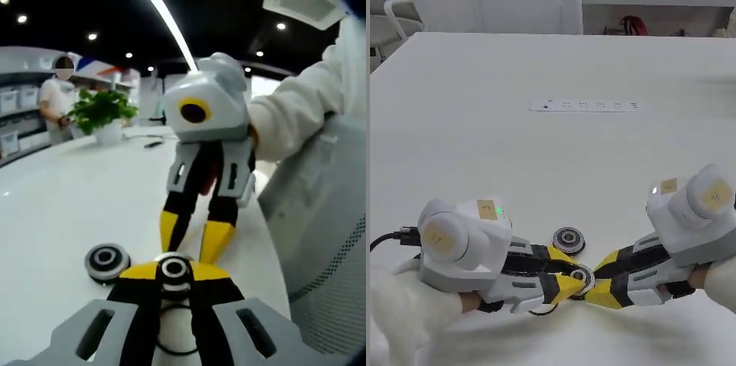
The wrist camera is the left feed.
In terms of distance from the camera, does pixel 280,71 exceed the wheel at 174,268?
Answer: Yes
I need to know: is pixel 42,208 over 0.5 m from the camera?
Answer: No
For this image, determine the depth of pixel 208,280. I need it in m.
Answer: Pixel 208,280 sits about 0.083 m away.
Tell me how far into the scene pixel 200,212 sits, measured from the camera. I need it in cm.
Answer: Roughly 22.9 cm from the viewpoint.
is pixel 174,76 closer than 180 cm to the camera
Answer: No
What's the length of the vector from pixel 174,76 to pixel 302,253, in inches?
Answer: Straight line: 209.3 in.
